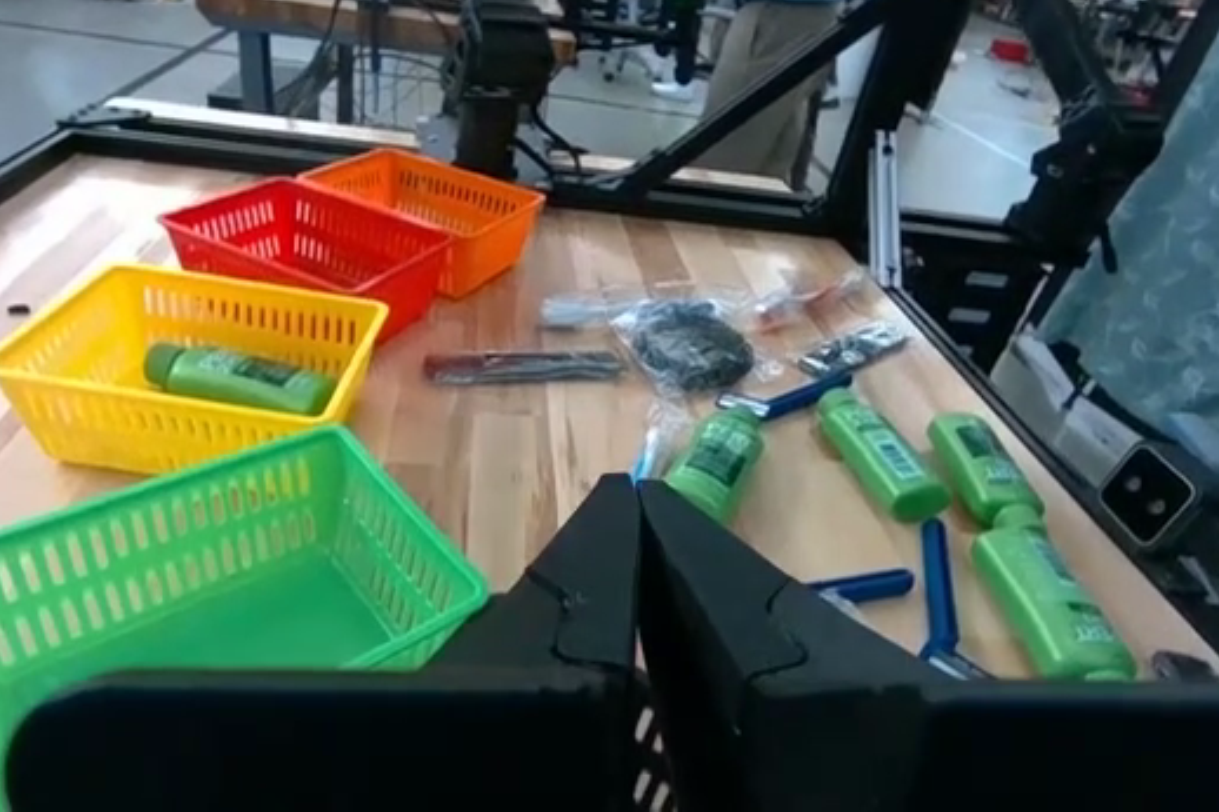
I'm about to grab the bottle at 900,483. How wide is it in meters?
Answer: 0.035
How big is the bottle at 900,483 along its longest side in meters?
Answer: 0.093
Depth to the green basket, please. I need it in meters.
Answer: 0.318
